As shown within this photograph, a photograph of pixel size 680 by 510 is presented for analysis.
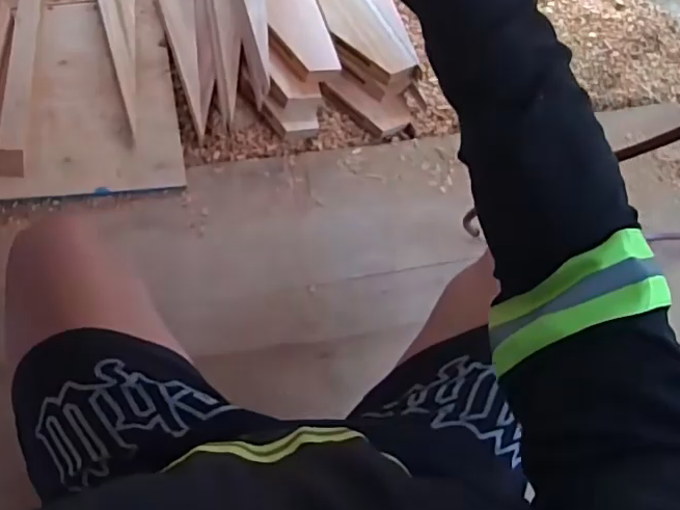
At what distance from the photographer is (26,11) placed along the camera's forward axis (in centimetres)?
97.0

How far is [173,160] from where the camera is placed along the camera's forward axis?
97.9 centimetres

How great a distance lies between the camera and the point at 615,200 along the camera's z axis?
340 millimetres

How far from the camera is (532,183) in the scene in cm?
33.4

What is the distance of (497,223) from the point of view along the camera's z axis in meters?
0.367

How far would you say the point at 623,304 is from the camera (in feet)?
1.056

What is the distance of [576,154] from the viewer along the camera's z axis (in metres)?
0.320

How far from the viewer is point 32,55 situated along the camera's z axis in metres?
0.963

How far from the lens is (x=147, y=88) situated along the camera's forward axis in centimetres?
99.8
